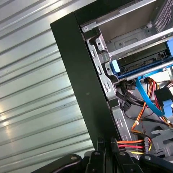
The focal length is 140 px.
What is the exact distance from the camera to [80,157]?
0.318 feet

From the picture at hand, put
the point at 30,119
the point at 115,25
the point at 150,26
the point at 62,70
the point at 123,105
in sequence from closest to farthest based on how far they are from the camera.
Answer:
the point at 115,25, the point at 123,105, the point at 150,26, the point at 62,70, the point at 30,119

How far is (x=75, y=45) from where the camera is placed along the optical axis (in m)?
0.180

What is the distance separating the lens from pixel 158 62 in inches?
6.99

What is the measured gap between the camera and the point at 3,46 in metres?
0.412

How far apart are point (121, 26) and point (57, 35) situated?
0.450 ft

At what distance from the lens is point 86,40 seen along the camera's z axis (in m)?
0.183

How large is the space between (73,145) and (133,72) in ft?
0.876

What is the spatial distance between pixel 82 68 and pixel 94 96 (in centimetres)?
3.9

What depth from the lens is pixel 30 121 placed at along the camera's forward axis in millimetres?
398

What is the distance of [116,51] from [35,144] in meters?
0.344

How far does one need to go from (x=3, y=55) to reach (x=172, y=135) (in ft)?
1.512

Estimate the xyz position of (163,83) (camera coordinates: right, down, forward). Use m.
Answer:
(0.172, -0.007, 0.306)

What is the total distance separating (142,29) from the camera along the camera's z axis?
1.037ft

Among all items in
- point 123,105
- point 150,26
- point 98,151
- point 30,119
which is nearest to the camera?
point 98,151

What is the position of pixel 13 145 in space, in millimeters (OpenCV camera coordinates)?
(-204, 167, 412)

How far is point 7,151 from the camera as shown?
41.8cm

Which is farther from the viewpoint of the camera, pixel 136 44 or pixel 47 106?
pixel 47 106

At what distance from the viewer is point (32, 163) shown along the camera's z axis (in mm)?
399

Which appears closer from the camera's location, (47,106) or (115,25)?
(115,25)

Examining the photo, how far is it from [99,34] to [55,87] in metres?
0.228

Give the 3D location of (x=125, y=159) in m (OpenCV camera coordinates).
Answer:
(0.026, 0.049, 0.093)

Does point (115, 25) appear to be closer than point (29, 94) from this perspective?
Yes
